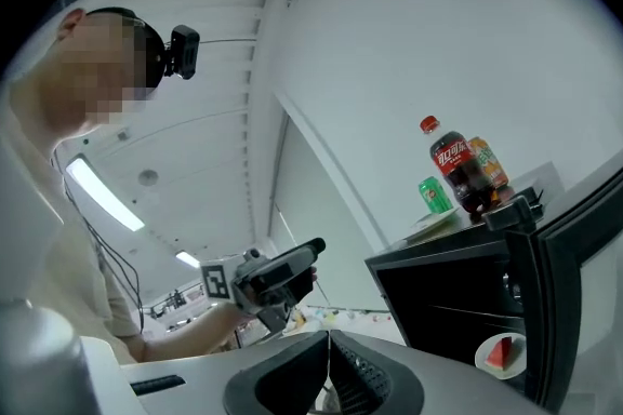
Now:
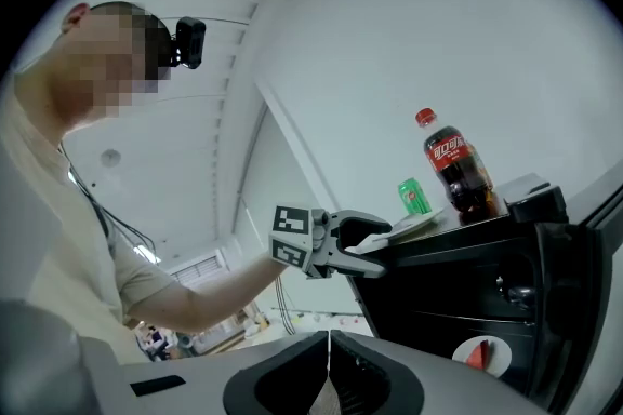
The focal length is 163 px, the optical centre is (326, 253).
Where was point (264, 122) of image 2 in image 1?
[288, 131]
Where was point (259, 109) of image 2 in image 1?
[281, 119]
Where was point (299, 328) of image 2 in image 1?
[334, 324]
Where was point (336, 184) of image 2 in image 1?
[362, 185]
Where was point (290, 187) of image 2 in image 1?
[318, 189]
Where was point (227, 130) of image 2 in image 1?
[254, 141]
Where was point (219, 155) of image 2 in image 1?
[249, 165]
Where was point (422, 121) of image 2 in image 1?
[426, 129]
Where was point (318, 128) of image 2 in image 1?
[339, 132]
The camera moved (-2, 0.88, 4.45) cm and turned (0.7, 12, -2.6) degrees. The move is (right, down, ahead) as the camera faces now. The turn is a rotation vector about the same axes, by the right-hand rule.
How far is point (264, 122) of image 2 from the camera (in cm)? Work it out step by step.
Match in image 1: (288, 131)
Lens distortion: too large to triangulate
Estimated depth ≈ 127.6 cm
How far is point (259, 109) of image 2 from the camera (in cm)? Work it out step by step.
Match in image 1: (281, 119)
Lens distortion: too large to triangulate
Estimated depth ≈ 121.7 cm
